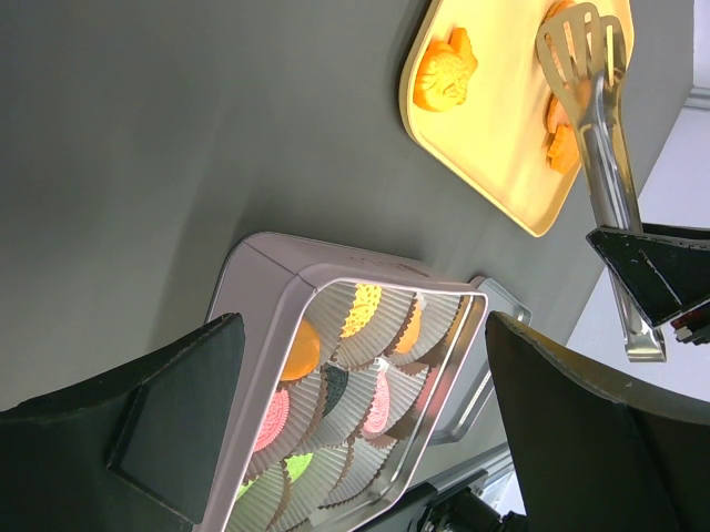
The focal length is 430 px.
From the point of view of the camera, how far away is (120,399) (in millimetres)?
77

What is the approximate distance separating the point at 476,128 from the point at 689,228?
17.9cm

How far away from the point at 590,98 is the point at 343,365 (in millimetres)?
271

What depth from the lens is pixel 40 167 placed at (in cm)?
14.1

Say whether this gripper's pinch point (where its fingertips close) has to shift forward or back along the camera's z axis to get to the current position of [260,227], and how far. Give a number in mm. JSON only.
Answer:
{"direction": "forward", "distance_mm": 65}

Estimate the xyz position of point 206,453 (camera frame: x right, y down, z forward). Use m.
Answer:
(-0.041, 0.050, 0.115)

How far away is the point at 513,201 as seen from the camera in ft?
1.323

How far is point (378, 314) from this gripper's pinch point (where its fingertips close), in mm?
134

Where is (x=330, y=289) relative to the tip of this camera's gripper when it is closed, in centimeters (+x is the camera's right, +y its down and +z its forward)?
(-1.7, -0.7, 7.5)

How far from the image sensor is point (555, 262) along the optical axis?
0.574 meters

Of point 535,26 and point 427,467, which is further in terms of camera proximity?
point 427,467

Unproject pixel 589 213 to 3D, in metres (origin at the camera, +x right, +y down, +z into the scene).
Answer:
(0.319, -0.075, 0.600)

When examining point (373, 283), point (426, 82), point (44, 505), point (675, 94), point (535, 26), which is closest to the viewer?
point (44, 505)

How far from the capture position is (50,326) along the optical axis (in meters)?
0.163

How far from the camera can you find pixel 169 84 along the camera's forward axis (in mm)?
159

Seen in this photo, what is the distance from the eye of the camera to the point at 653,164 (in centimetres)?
76.6

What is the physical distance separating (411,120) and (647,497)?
0.215m

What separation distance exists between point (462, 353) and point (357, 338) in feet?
0.310

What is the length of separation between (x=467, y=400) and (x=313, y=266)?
0.418 m

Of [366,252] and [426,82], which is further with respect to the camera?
[366,252]

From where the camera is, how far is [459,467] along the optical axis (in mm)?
631

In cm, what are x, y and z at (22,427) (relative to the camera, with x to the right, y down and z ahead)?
(-4.4, 2.1, 5.5)

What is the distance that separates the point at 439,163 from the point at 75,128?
0.714ft

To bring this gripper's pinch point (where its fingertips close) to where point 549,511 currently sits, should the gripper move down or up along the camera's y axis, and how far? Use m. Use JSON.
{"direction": "down", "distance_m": 0.036}

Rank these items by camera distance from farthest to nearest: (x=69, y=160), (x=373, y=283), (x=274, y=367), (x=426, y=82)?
1. (x=426, y=82)
2. (x=373, y=283)
3. (x=274, y=367)
4. (x=69, y=160)

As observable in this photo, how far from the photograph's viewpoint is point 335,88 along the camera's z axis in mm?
213

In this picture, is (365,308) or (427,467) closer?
(365,308)
